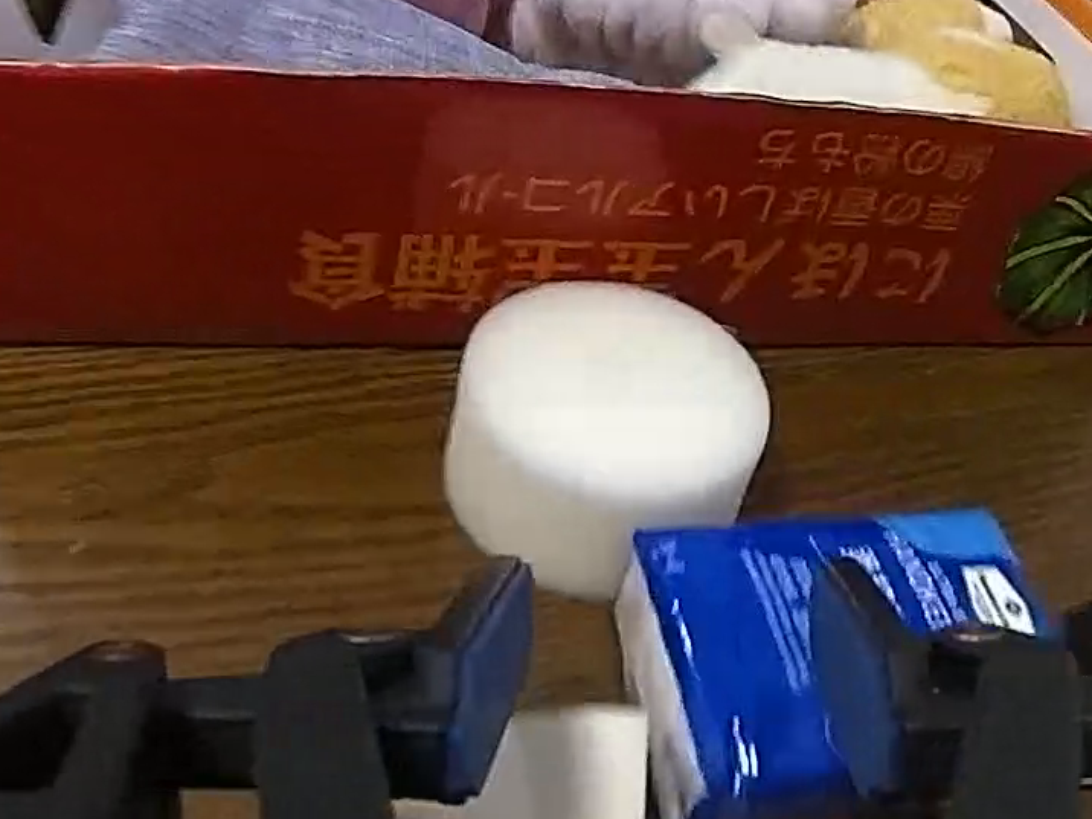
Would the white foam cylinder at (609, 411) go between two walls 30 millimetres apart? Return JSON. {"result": false}
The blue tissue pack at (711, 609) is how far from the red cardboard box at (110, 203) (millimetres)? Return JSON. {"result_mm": 137}
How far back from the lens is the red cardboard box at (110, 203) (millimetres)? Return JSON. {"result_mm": 203}
